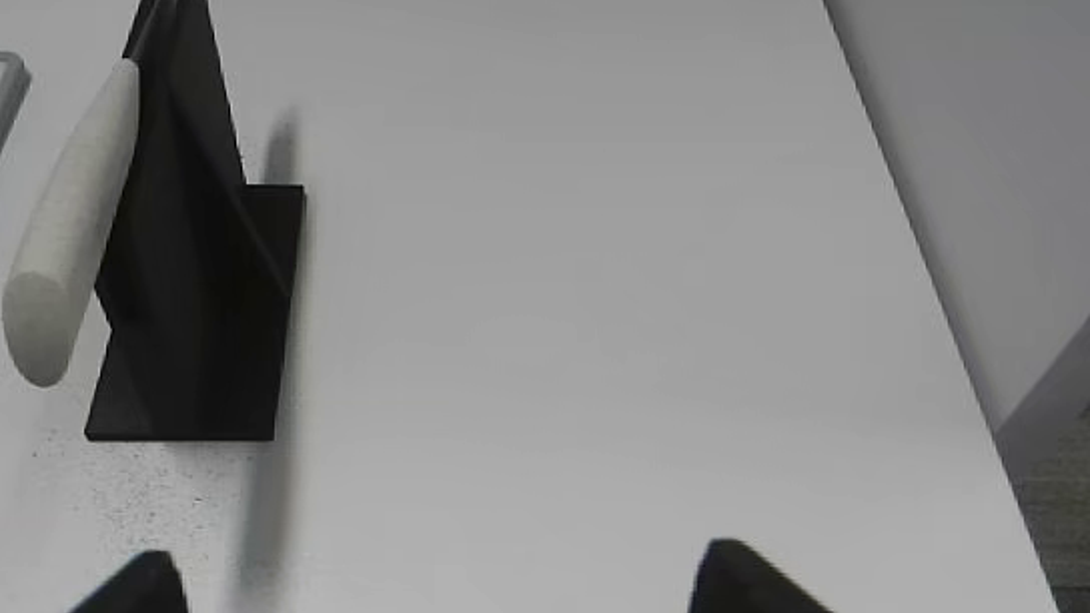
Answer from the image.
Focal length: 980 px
Q1. To set a cup down right next to the black stand located at (197, 275), which side of the image should it go on, right or left?
A1. left

Q2. Panning which way, left or right, would be sensible if you want the black stand located at (197, 275) centred in the shot?
A2. left

Q3. Suppose a camera move to centre the handle is too large. Which side of centre will the handle end up on, right or left?
A3. right

